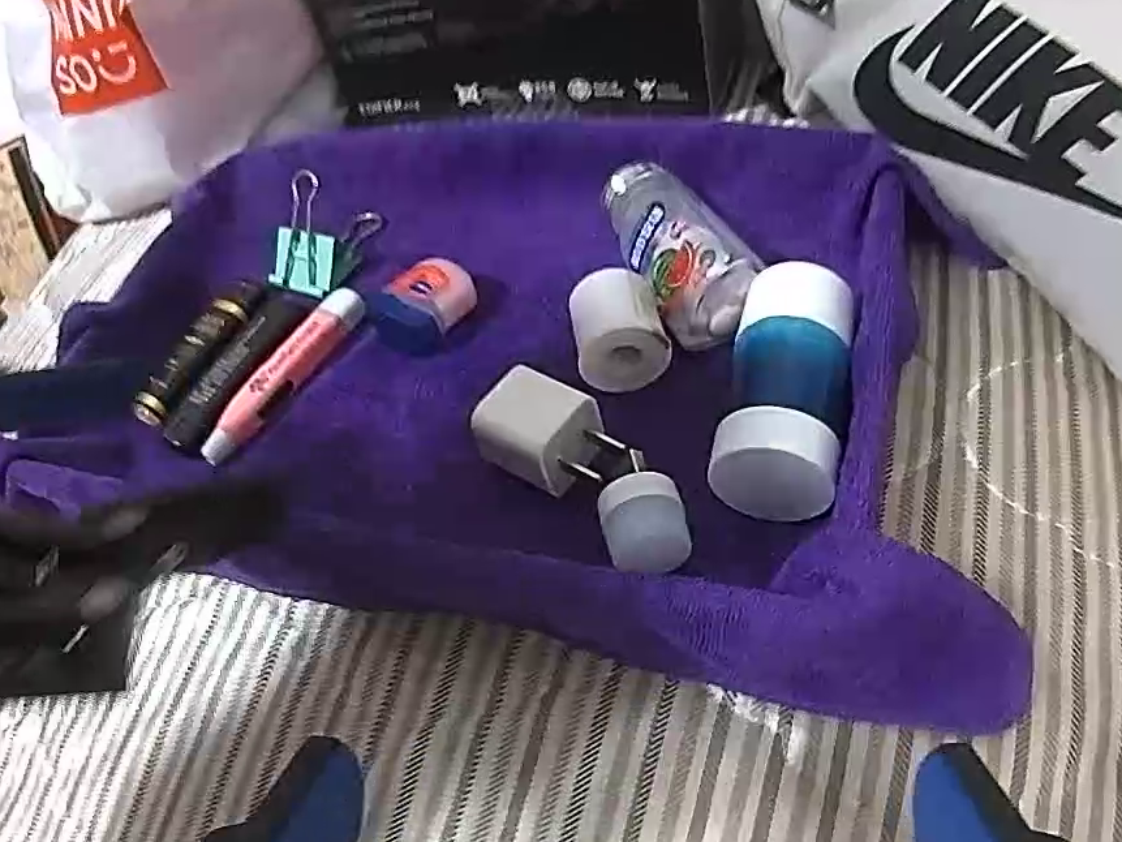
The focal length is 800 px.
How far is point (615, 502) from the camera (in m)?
0.217
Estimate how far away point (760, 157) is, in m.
0.288
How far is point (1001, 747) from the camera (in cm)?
19.0
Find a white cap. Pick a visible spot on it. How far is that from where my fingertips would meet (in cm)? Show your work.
Where the fingertips would meet: pixel (646, 756), depth ≈ 12.9 cm
White cap: pixel (770, 456), depth ≈ 20.5 cm
Ahead = object depth - fingertip depth = 20.5 - 12.9 = 7.6 cm
Right of the fingertips ≈ 3.3 cm
Down from the fingertips ≈ -5.7 cm
Total distance = sqrt(ahead^2 + right^2 + down^2) = sqrt(7.6^2 + 3.3^2 + (-5.7)^2) = 10.1 cm
